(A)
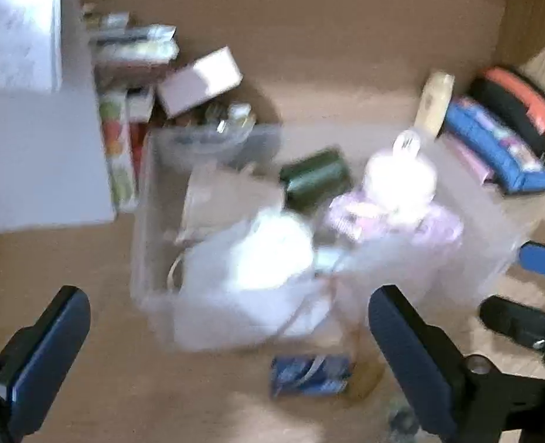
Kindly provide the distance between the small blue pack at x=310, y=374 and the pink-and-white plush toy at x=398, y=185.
Somewhere around 0.147 m.
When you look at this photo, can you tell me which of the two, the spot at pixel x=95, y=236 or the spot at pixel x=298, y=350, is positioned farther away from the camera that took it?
Probably the spot at pixel x=95, y=236.
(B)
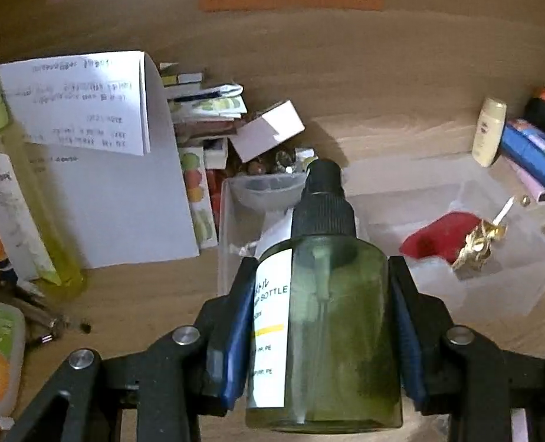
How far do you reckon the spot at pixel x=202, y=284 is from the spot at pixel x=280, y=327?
Straight line: 0.255 m.
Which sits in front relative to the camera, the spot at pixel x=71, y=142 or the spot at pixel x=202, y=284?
Closer: the spot at pixel x=71, y=142
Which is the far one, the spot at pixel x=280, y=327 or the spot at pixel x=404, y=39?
My answer is the spot at pixel x=404, y=39.
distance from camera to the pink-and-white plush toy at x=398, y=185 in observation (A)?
It's 0.258 m away.
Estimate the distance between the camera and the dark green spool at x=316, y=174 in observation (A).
Roughly 0.290 m from the viewpoint.
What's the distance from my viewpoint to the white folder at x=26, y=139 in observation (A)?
Close to 0.217 m.
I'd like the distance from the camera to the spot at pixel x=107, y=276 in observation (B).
The depth is 0.337 m.
